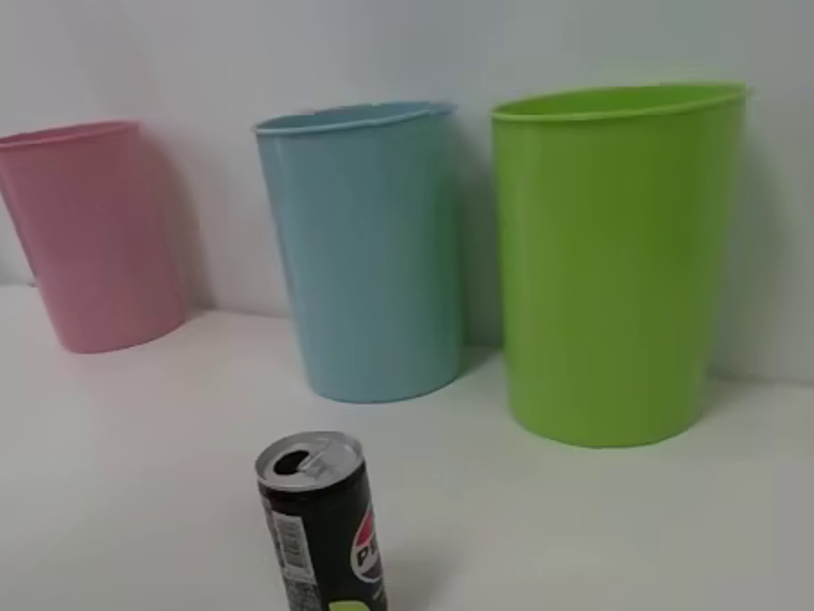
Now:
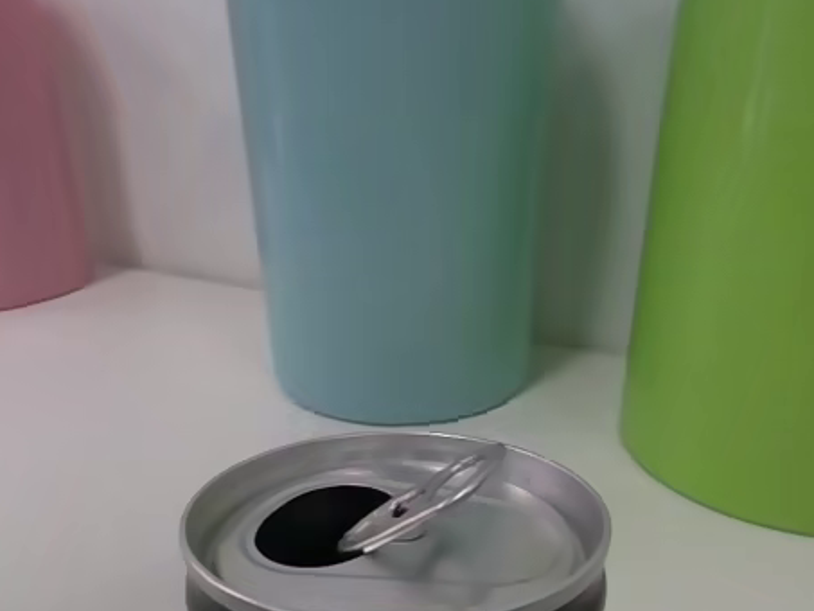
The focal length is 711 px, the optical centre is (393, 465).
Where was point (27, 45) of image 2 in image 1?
[139, 175]
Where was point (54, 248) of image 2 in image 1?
[160, 302]
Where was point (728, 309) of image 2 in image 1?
[525, 327]
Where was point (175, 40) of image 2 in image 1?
[232, 163]
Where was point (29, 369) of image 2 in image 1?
[155, 383]
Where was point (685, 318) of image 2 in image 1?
[510, 332]
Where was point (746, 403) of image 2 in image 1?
[542, 376]
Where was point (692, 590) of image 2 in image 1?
[512, 475]
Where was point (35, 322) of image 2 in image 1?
[151, 353]
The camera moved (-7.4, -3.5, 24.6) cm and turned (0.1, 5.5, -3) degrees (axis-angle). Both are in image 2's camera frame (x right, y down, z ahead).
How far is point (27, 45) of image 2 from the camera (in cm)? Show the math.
In image 1: (139, 175)
Lens distortion: too large to triangulate
Depth: about 49.3 cm
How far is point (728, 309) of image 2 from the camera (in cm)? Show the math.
In image 1: (525, 327)
Lens distortion: small
Without the rotation = (525, 327) rotated by (-0.1, -5.5, 3) degrees = (462, 335)
Disparity in x = 462 - 728 = -266 px
Pixels from centre = 462 - 393 = 69 px
Depth = (focal length * move right - pixels from centre * move ahead) / disparity = (711 * (-7.4) - 69 * 24.6) / (-266) = (-5261.4 - 1697.4) / (-266) = -6958.8 / (-266) = 26.2 cm
